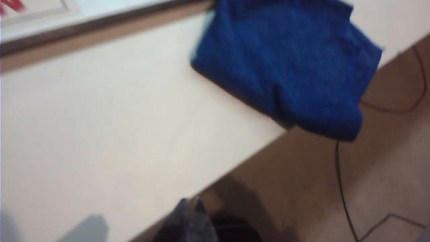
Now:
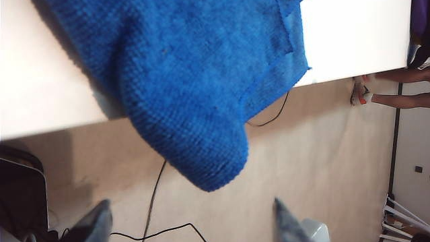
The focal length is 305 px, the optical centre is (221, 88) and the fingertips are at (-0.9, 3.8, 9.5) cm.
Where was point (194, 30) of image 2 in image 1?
[300, 73]
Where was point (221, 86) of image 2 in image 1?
[329, 90]
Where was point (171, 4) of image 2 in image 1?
[283, 69]
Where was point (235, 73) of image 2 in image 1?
[333, 80]
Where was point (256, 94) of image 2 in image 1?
[354, 82]
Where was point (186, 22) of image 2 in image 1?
[294, 72]
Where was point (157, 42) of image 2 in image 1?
[287, 87]
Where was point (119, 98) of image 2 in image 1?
[286, 116]
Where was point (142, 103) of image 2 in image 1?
[297, 113]
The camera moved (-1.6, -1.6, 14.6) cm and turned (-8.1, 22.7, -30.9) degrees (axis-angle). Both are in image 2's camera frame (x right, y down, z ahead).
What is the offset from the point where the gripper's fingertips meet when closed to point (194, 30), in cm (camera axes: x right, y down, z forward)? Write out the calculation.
In image 1: (300, 73)
Lens distortion: small, but the shift is too small to rely on once the turn is undone
Depth by eye ≈ 14.0 cm
Right of the camera = (x − centre x) × depth ÷ focal length = (194 − 221) × 14.0 ÷ 305 = -1.2 cm
Down from the camera = (y − centre y) × depth ÷ focal length = (30 − 88) × 14.0 ÷ 305 = -2.7 cm
Offset = (right, down, depth) − fingertips = (-1.2, -2.7, 14.0) − (-0.9, 3.8, 9.5) = (-0.3, -6.5, 4.5) cm
Would the fingertips close on that exact spot? no
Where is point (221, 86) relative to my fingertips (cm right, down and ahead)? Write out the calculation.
In image 1: (329, 90)
Lens distortion: small, but the shift is too small to rely on once the turn is undone
Depth by eye ≈ 15.8 cm
Right of the camera = (x − centre x) × depth ÷ focal length = (221 − 221) × 15.8 ÷ 305 = 0.0 cm
Down from the camera = (y − centre y) × depth ÷ focal length = (86 − 88) × 15.8 ÷ 305 = -0.1 cm
Offset = (right, down, depth) − fingertips = (0.0, -0.1, 15.8) − (-0.9, 3.8, 9.5) = (0.9, -3.9, 6.3) cm
Would the fingertips close on that exact spot? no
